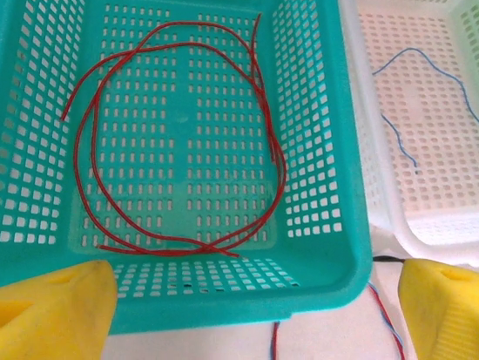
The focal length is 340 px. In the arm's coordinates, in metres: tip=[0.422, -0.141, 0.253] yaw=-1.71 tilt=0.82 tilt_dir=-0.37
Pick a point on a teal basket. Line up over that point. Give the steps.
Teal basket: at (338, 159)
Where the gripper would land: (201, 275)
Error right in the picture ≈ 0.099 m
Error up in the picture ≈ 0.082 m
Picture right, in the arm's axes = (cos(yaw), sin(yaw)) = (cos(-1.71), sin(-1.71)) = (-0.139, -0.990)
Picture up, in the arm's axes = (-sin(yaw), cos(yaw)) = (0.990, -0.139)
Move = error right * picture right + error up * picture up = 0.099 * (-0.139, -0.990) + 0.082 * (0.990, -0.139) = (0.067, -0.109) m
New position = tip + move = (0.422, -0.141) + (0.067, -0.109) = (0.489, -0.250) m
Distance to move = sqrt(0.067^2 + (-0.109)^2) = 0.128 m
Lined up before moving (within 0.02 m)? 0.128 >= 0.02, so no
